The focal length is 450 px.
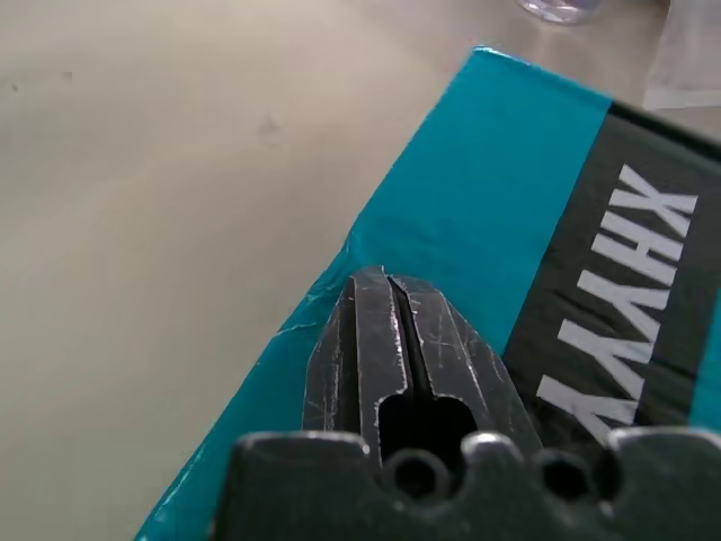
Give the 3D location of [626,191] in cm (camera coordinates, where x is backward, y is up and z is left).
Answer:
(-13.3, 2.3, -8.1)

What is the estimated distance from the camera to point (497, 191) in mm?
132

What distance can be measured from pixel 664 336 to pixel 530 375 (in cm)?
3.8

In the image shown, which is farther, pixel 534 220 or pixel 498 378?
pixel 534 220

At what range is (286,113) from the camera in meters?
0.225

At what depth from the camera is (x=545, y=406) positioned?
99 millimetres

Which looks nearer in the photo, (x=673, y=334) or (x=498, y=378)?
(x=498, y=378)

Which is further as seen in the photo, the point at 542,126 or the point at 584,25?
the point at 584,25

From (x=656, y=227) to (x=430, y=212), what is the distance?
0.065 meters

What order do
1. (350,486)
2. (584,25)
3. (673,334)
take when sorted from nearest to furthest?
(350,486), (673,334), (584,25)

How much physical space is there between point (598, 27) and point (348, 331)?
0.315 metres

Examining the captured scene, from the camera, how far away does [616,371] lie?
105 millimetres

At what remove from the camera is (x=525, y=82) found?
0.490ft

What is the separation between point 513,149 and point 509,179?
0.038ft

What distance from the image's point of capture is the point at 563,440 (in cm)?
9.6

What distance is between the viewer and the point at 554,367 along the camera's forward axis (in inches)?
4.09

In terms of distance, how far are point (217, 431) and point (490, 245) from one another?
8.3 cm

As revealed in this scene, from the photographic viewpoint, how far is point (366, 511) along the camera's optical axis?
5.0 cm

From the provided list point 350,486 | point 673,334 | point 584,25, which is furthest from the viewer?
point 584,25

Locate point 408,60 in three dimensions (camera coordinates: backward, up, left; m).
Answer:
(-0.254, 0.119, -0.030)

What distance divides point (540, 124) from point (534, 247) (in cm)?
4.6

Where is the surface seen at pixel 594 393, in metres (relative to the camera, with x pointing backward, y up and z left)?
(-0.101, -0.029, -0.055)

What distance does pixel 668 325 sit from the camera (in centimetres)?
11.1
